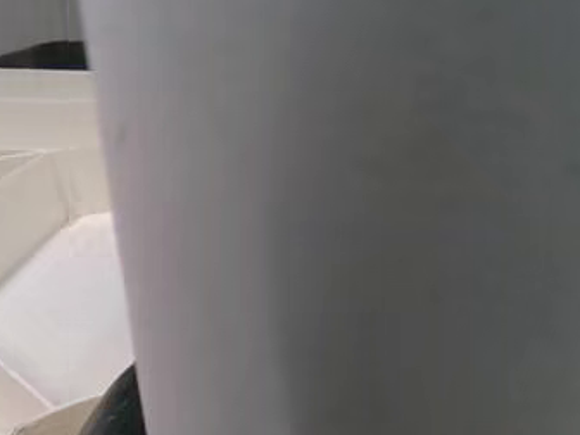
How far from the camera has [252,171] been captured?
0.162ft

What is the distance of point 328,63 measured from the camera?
0.05 metres

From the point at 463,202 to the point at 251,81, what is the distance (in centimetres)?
1.6

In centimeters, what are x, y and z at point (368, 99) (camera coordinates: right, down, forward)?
(0.5, -0.8, 4.6)

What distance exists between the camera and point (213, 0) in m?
0.05

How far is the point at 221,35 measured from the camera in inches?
1.88

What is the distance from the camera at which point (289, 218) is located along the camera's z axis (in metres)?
0.05

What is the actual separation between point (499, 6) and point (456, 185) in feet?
0.04

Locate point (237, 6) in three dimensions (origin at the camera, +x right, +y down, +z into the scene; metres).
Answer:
(-0.003, -0.014, 0.047)

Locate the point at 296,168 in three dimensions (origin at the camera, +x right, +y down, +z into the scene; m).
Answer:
(0.000, -0.003, 0.048)

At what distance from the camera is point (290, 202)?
0.05m

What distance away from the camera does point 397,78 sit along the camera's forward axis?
0.04 metres

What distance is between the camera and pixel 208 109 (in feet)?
0.16

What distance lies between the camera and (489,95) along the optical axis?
0.147ft
